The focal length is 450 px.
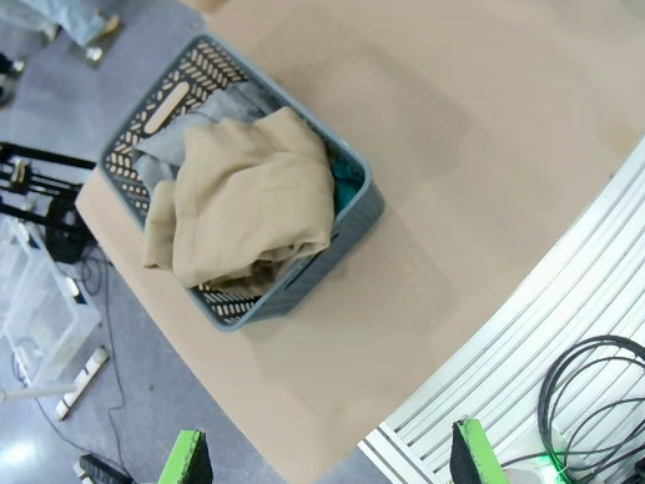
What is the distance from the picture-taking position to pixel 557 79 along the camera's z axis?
478 mm

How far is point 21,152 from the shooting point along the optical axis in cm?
103.5

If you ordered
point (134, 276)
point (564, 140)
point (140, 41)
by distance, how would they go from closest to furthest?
point (564, 140) < point (134, 276) < point (140, 41)

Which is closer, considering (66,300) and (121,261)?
(121,261)

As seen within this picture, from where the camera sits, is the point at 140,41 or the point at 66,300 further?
the point at 140,41

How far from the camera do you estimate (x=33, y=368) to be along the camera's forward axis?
1454mm

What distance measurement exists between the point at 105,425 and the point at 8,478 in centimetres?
90.4

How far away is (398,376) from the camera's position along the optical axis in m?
0.503

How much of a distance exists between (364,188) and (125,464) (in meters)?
1.474

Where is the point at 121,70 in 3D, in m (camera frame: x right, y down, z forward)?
(-0.951, -0.831, 1.911)

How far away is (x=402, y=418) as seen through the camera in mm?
553

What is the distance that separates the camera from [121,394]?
1412 mm

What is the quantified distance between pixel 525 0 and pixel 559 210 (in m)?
0.285

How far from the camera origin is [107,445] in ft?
4.621

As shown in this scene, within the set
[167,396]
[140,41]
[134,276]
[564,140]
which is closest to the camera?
[564,140]

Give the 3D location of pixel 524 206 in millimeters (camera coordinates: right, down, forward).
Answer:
(229, -42, 479)

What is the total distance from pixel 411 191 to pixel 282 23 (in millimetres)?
320

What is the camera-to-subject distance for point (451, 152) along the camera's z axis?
513 mm

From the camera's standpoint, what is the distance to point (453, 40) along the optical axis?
1.720 feet

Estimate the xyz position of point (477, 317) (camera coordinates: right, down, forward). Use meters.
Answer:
(0.174, 0.083, 0.483)

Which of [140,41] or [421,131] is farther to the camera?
[140,41]

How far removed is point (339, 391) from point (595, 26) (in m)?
0.570

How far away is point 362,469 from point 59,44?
8.642 feet
